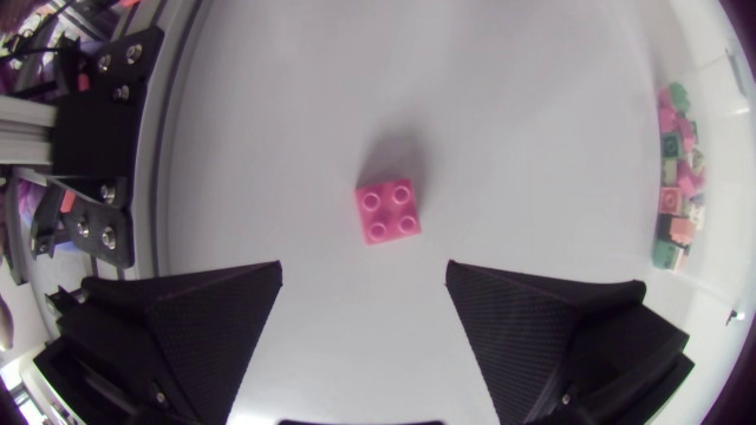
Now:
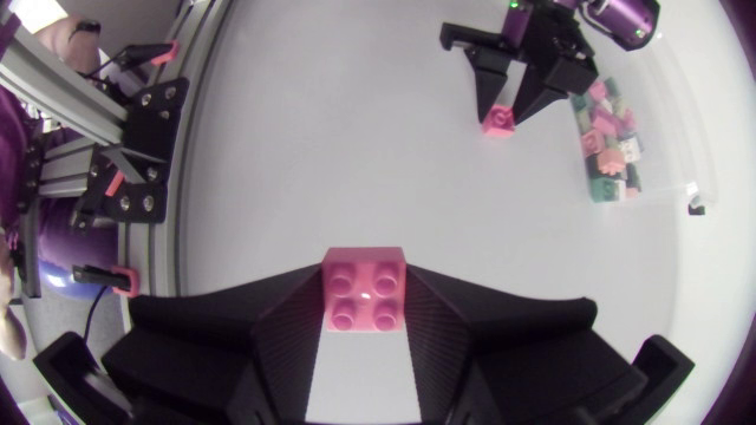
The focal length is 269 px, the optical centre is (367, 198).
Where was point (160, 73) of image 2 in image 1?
[129, 20]
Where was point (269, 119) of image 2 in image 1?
[293, 99]
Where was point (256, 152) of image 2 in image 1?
[268, 155]
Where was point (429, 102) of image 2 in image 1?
[537, 112]
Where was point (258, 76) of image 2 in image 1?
[278, 21]
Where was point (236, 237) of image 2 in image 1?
hidden
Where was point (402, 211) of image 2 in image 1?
hidden
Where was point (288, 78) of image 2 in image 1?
[329, 30]
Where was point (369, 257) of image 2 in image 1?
moved
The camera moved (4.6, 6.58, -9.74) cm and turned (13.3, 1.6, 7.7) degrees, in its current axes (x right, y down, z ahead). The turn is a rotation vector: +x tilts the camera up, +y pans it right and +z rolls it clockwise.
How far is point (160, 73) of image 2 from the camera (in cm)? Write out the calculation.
In image 1: (129, 20)
Lens distortion: too large to triangulate
Depth by eye ~ 23.2 cm
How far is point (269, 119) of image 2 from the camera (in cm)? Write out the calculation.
In image 1: (293, 99)
Lens distortion: too large to triangulate
Depth by eye ~ 26.3 cm
